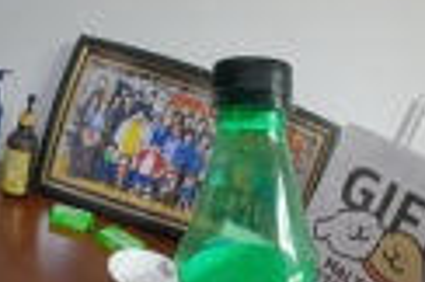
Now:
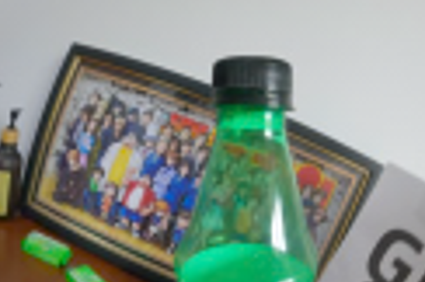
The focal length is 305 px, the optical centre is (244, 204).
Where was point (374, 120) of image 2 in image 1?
[331, 93]
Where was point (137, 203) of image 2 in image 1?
[149, 169]
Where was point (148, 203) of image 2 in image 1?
[158, 168]
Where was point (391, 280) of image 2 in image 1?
[361, 203]
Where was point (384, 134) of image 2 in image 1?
[340, 103]
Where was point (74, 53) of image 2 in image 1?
[82, 44]
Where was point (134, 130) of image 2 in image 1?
[142, 108]
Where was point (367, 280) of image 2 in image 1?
[342, 206]
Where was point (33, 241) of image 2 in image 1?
[59, 211]
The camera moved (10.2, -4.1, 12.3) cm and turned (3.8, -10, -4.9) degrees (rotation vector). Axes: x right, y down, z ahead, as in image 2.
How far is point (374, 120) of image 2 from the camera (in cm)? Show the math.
Same point in image 1: (331, 93)
Lens distortion: too large to triangulate
Estimated depth ~ 53.7 cm
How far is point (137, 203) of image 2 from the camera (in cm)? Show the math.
Same point in image 1: (149, 169)
Lens distortion: too large to triangulate
Estimated depth ~ 50.7 cm
